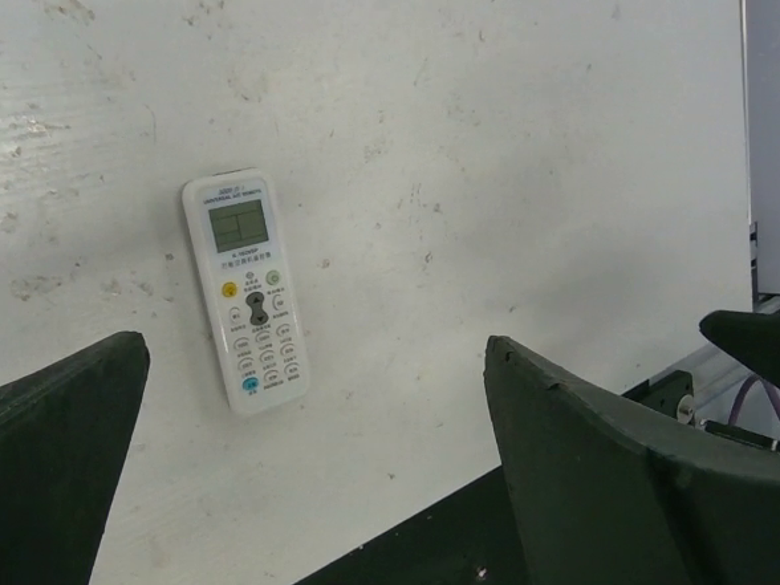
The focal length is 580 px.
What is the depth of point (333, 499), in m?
0.372
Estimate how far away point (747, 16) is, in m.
0.571
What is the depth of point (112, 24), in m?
0.280
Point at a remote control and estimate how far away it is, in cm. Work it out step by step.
Pixel: (230, 199)
Opposite edges: (223, 174), (273, 405)
Size in pixels = sqrt((273 - 223)^2 + (405 - 174)^2) = 236 px
True size ≈ 12.8 cm
Distance from the camera = focal length * true size / size in pixels = 580 * 12.8 / 236 = 31.5 cm
